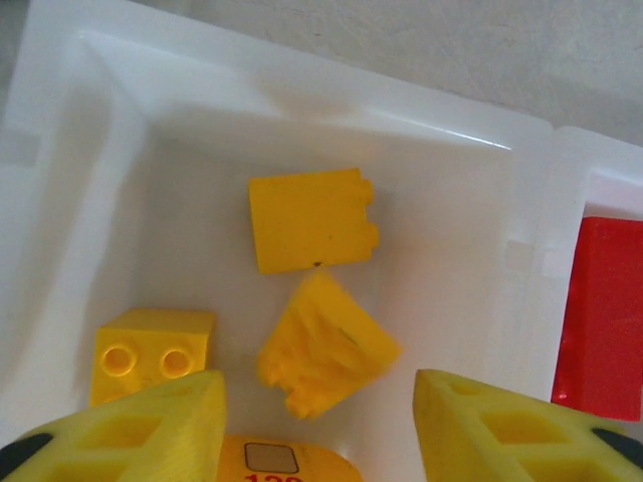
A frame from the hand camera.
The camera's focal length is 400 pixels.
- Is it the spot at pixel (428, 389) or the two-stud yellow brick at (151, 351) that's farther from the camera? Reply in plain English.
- Seen from the camera, of the spot at pixel (428, 389) and the two-stud yellow brick at (151, 351) the further one is the two-stud yellow brick at (151, 351).
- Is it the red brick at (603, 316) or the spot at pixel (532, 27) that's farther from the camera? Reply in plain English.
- Seen from the camera, of the red brick at (603, 316) and the spot at pixel (532, 27) the further one is the spot at pixel (532, 27).
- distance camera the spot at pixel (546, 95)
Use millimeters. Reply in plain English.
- Along the camera's viewing axis, the spot at pixel (546, 95) is 186 millimeters out.
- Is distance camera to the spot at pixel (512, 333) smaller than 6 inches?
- yes
